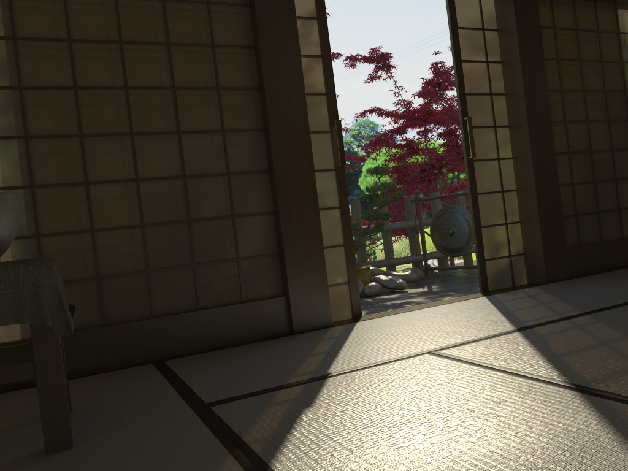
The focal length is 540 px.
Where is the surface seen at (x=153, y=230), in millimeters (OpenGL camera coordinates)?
(-877, 28, -2973)

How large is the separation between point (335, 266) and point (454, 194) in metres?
3.00

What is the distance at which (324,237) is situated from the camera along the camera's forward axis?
3522 mm

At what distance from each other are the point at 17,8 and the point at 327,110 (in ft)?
5.96

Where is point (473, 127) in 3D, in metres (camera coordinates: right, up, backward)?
(1.19, 0.81, -4.07)

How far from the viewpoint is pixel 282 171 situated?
320 centimetres

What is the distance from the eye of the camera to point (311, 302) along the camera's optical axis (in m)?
3.24

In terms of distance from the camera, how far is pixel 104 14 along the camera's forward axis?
292 centimetres

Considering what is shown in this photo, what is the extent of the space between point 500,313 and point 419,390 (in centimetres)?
142

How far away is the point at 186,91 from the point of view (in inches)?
121

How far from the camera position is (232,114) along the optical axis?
3.19 meters

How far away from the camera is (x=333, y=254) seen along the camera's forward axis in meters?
3.55

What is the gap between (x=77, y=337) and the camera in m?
2.75

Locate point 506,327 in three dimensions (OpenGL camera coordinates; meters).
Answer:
(0.95, -0.45, -2.67)

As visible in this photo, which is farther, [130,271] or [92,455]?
[130,271]

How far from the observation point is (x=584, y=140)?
14.5 ft

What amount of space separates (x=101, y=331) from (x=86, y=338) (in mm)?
79

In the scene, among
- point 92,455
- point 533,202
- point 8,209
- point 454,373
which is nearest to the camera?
point 92,455

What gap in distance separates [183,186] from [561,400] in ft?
7.21

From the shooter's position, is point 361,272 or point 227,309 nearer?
point 227,309

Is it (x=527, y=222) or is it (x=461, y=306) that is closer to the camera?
(x=461, y=306)

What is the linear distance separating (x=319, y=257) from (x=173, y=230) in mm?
867

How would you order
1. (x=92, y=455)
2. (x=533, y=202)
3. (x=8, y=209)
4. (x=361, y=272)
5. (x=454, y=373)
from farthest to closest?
(x=361, y=272) > (x=533, y=202) > (x=454, y=373) > (x=8, y=209) > (x=92, y=455)
